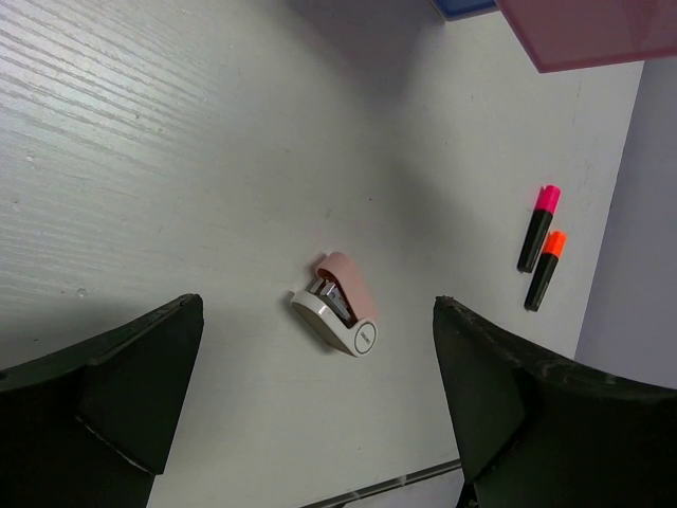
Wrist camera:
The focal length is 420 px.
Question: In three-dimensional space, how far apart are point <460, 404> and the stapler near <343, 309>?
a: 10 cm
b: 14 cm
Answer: b

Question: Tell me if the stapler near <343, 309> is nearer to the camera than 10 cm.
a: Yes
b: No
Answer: b

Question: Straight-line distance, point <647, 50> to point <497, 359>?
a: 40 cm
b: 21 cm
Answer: b

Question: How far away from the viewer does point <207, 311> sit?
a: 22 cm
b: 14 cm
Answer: a

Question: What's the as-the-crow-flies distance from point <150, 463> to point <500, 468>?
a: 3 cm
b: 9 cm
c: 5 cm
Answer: b

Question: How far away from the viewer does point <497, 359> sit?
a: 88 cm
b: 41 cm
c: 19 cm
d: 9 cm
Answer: d

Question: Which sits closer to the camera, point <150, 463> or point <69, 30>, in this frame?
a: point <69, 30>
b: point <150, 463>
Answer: b

